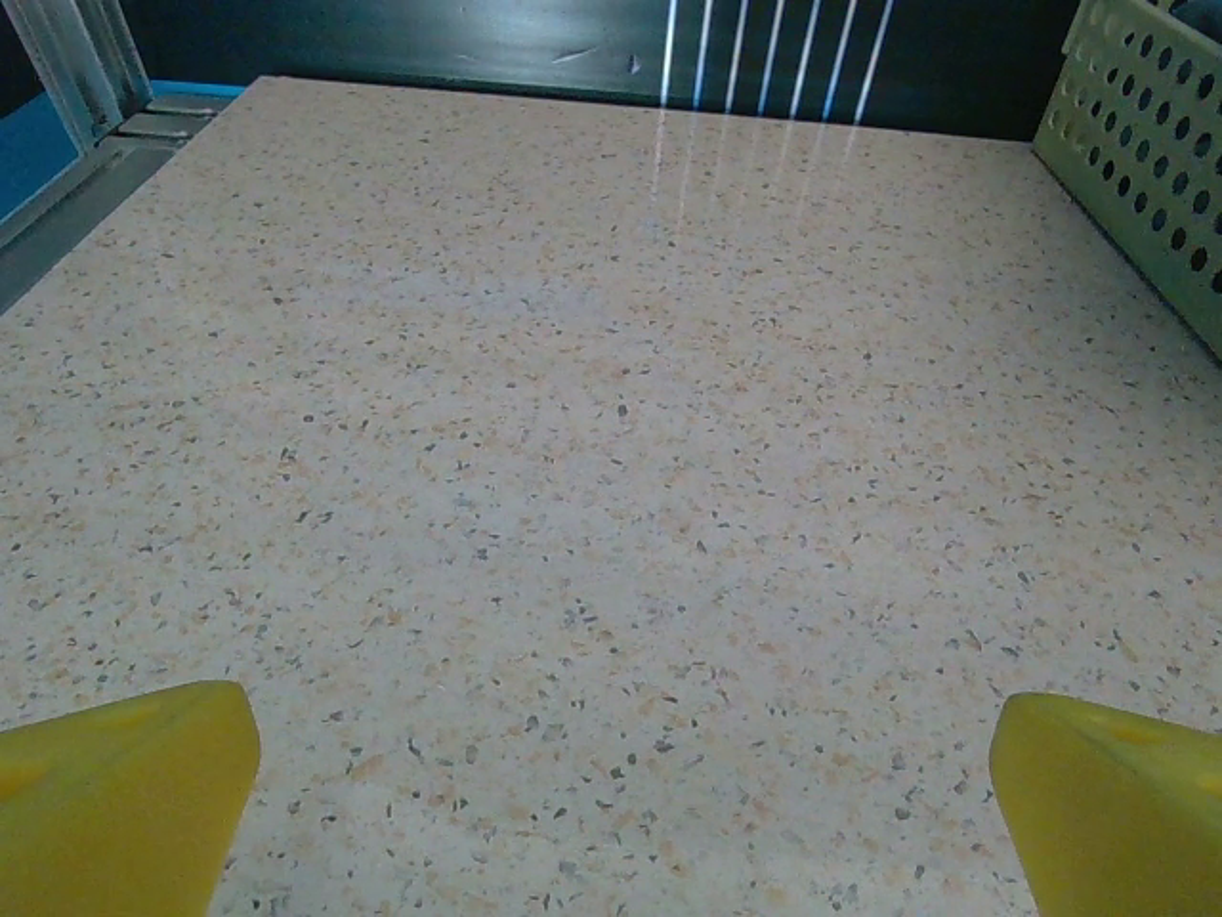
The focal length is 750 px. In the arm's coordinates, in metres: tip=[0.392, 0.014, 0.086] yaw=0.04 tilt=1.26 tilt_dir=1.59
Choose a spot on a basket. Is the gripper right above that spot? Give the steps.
Basket: at (1131, 128)
Going straight down, the gripper lands at: (594, 897)
Gap right in the picture ≈ 0.225 m
Gap up in the picture ≈ 0.292 m
Picture right, in the arm's axes = (cos(yaw), sin(yaw)) = (cos(0.04), sin(0.04)) = (0.999, 0.040)
Picture up, in the arm's axes = (-sin(yaw), cos(yaw)) = (-0.040, 0.999)
Move = gap right · picture right + gap up · picture up = 0.225 · (0.999, 0.040) + 0.292 · (-0.040, 0.999) = (0.213, 0.301) m
Target = tip + move = (0.392, 0.014) + (0.213, 0.301) = (0.605, 0.315) m
Length of the move = √(0.213² + 0.301²) = 0.369 m
Lined up (within 0.02 m)? 0.369 ≥ 0.02, so no
